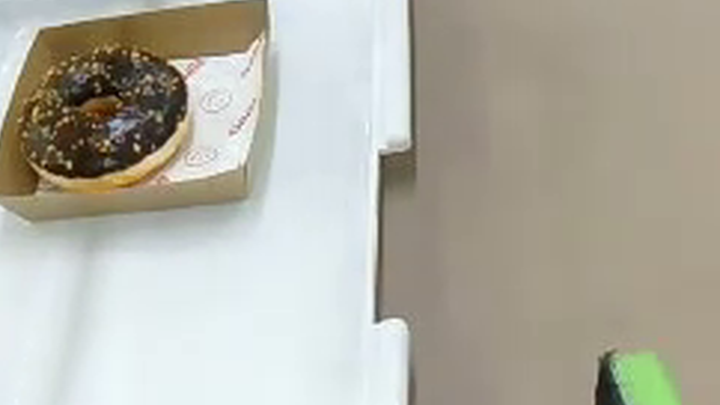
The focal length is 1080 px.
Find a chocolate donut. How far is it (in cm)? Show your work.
Position in the image: (102, 120)
Opposite edges: (22, 117), (188, 117)
Span in the image = 188 − 22 = 166 px
True span ≈ 9.1 cm
Distance from the camera = focal length × true span / span in the image = 1080 × 9.1 / 166 = 59.2 cm
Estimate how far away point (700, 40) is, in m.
0.527
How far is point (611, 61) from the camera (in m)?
0.536
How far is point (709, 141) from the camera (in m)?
0.481
